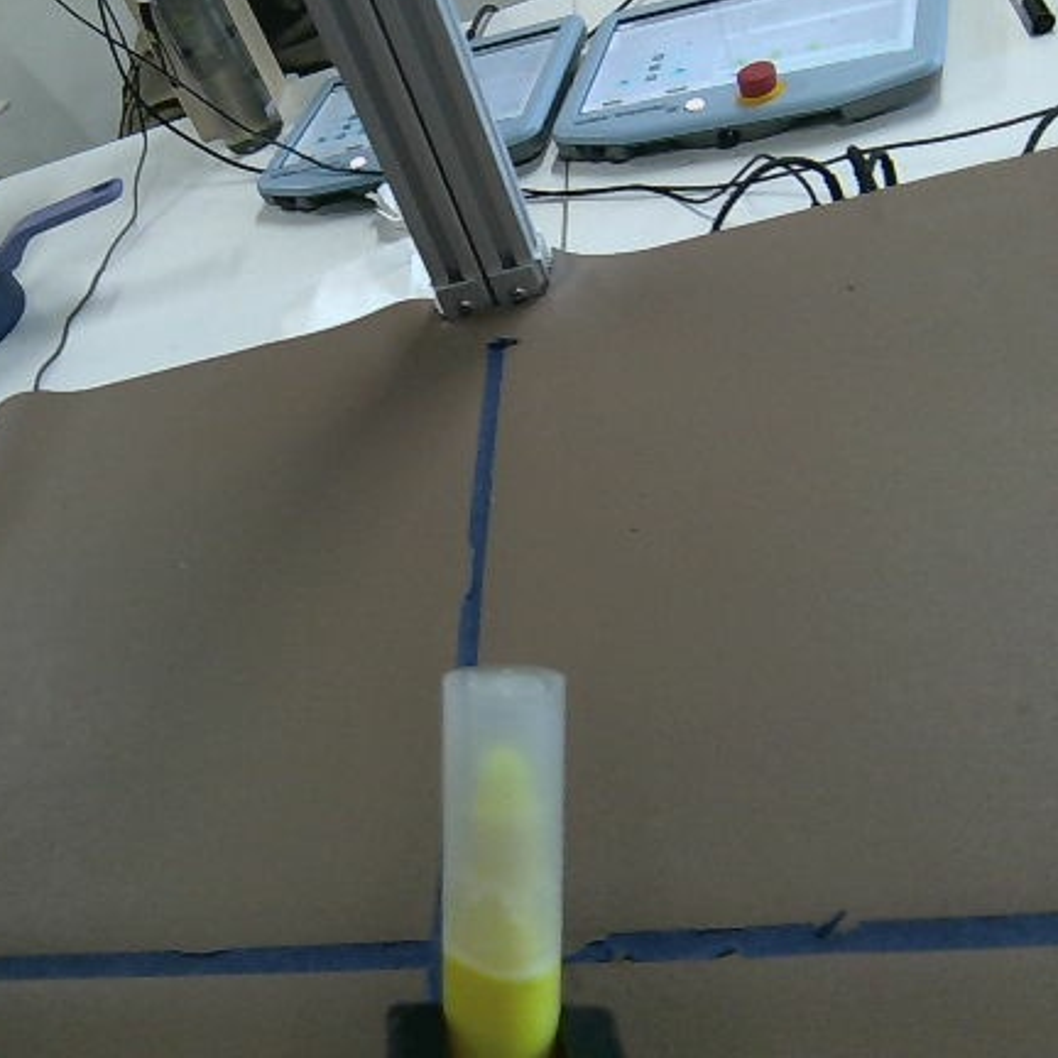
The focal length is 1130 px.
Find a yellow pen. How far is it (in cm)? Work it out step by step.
Pixel: (500, 709)
Edges: (444, 863), (562, 863)
Size in pixels = 562 − 444 = 118 px
Physical size ≈ 1.5 cm
Distance from the camera = focal length × physical size / size in pixels = 1130 × 1.5 / 118 = 14.4 cm
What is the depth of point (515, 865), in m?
0.142
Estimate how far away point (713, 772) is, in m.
0.408
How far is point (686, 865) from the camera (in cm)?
38.7
